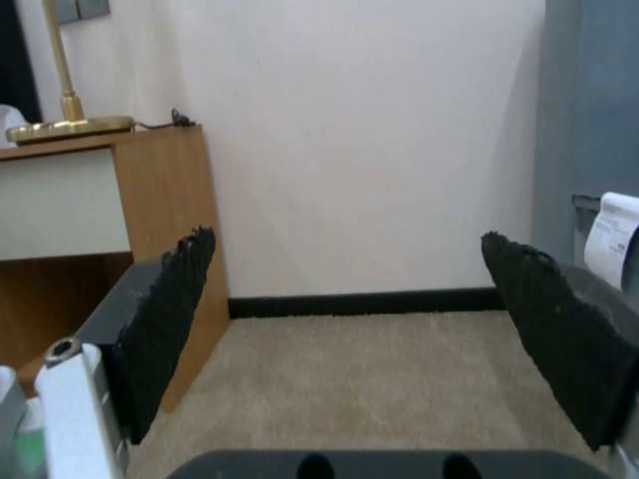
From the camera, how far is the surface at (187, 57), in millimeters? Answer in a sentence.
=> The camera sees the surface at (187, 57) at a depth of 859 millimetres.
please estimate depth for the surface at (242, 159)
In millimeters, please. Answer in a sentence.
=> The range from the camera to the surface at (242, 159) is 892 millimetres.
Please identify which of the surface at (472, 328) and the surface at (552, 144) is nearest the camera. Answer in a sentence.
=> In this photo, of the surface at (472, 328) and the surface at (552, 144), the one closer to the camera is the surface at (552, 144).
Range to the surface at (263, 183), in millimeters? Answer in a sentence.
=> In this image, the depth of the surface at (263, 183) is roughly 896 millimetres.
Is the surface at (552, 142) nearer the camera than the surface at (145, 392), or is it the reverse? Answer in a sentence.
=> For the surface at (552, 142) versus the surface at (145, 392), closer to the camera is the surface at (145, 392).
